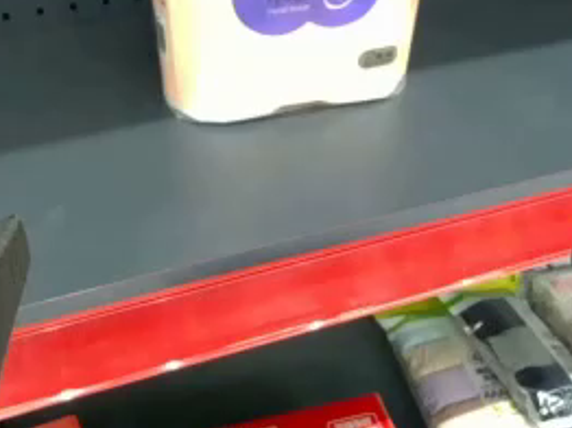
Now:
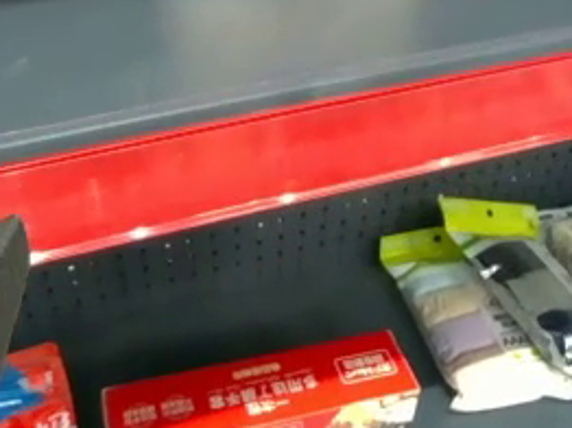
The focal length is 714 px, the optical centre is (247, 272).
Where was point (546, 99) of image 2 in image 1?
[504, 239]
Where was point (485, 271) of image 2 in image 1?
[468, 328]
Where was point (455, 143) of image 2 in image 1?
[425, 279]
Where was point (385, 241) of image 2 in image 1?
hidden
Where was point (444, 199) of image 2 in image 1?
hidden
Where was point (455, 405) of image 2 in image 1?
out of view
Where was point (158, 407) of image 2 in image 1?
out of view
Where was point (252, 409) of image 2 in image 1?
out of view
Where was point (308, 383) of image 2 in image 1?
out of view
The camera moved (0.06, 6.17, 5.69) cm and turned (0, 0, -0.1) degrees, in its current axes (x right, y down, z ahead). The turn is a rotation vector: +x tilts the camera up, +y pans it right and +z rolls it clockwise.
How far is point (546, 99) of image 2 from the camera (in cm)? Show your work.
Same point in image 1: (504, 239)
Lens distortion: small
Corrected for the turn = (504, 239) rotated by (0, 0, 0.1) degrees = (504, 239)
Shift in y = 239 - 99 = 140 px
Pixels from centre = 239 - 272 = -33 px
Depth = (focal length · move down - pixels from centre · move ahead) / shift = (714 · 6.17 - (-33) · 5.69) / 140 = (4405.38 - (-187.77)) / 140 = 4593.15 / 140 = 32.8 cm
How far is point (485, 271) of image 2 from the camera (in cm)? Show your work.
Same point in image 1: (468, 328)
Lens distortion: small
Corrected for the turn = (468, 328) rotated by (0, 0, 0.1) degrees = (468, 328)
Shift in y = 328 - 271 = 57 px
Pixels from centre = 328 - 272 = 56 px
Depth = (focal length · move down - pixels from centre · move ahead) / shift = (714 · 6.17 - 56 · 5.69) / 57 = (4405.38 - 318.64) / 57 = 4086.74 / 57 = 71.7 cm
